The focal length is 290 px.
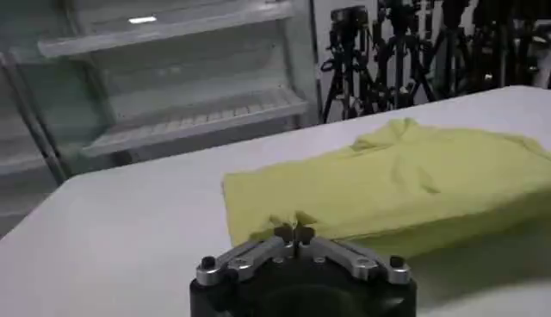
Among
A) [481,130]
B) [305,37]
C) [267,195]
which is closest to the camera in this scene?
[267,195]

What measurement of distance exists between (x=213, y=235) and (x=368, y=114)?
1067 millimetres

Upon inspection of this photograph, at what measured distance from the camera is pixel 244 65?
4.602 feet

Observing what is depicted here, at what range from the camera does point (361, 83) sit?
119.2 cm

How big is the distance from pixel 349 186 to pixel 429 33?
1426mm

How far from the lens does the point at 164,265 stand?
356mm

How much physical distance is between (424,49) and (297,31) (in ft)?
2.565

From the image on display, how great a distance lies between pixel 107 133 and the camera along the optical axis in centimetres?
119.9

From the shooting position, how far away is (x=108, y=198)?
0.546 metres

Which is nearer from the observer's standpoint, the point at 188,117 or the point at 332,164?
the point at 332,164

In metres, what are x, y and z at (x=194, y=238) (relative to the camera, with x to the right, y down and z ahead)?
(-0.115, 0.106, 0.397)

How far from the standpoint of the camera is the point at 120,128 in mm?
1230

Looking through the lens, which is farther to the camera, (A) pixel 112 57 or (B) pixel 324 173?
(A) pixel 112 57

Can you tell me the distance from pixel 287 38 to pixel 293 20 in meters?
0.170

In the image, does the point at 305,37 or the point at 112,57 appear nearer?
the point at 305,37

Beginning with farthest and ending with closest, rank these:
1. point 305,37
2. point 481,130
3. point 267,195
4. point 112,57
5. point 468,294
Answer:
point 112,57, point 305,37, point 481,130, point 267,195, point 468,294

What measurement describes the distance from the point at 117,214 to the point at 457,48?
1.562 m

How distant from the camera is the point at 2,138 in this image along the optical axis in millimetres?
1319

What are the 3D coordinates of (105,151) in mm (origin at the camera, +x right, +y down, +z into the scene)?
(-655, -42, 1082)

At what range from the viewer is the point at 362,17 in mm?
1106

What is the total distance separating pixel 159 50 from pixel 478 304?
4.692 ft

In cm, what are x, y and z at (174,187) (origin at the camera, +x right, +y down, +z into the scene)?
(-19.6, 4.8, 54.6)

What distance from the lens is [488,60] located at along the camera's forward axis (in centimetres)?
141.0
